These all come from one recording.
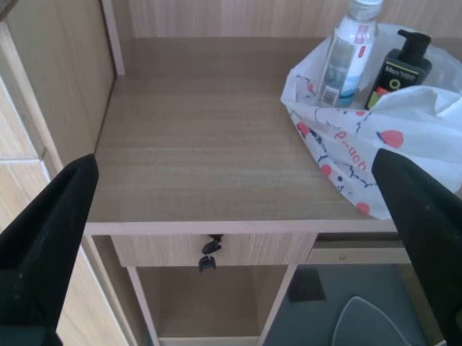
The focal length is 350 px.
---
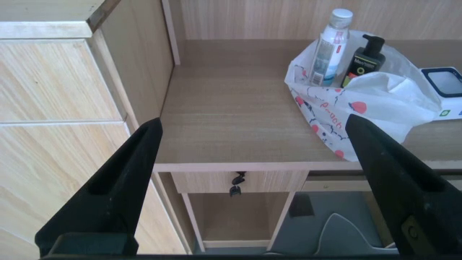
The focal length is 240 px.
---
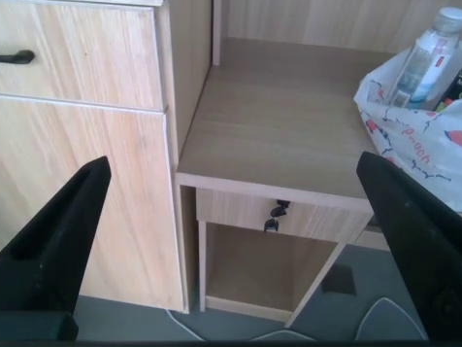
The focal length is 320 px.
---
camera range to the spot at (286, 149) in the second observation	45 cm
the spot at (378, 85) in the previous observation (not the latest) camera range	41 cm
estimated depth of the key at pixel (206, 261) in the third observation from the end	48 cm
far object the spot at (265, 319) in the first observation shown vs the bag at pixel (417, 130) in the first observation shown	The spot at (265, 319) in the first observation shown
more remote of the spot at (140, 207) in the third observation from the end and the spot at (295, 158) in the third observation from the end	The spot at (295, 158) in the third observation from the end
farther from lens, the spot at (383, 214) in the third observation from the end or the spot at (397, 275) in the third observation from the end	The spot at (397, 275) in the third observation from the end
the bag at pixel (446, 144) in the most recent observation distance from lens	44 cm
